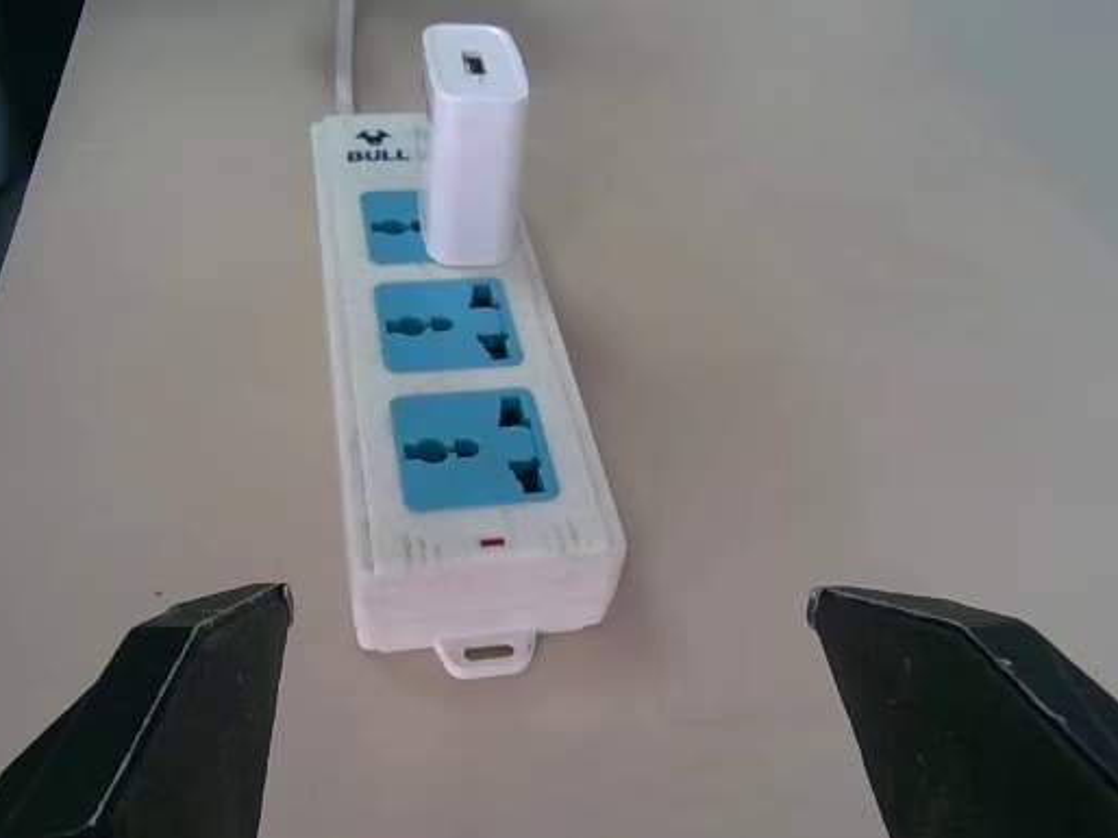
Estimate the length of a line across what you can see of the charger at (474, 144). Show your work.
Real size ~ 2.2 cm
Endpoints: (428, 146), (519, 144)
Apparent size = sqrt((519 - 428)**2 + (146 - 144)**2) = 91 px
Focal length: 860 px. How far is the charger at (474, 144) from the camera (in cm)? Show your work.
Distance = focal length * real size / apparent size = 860 * 2.2 / 91 = 20.8 cm
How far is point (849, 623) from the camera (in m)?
0.095
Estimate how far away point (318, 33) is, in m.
0.358
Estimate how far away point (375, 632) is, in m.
0.184
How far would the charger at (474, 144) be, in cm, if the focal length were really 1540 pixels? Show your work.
Distance = focal length * real size / apparent size = 1540 * 2.2 / 91 = 37.2 cm
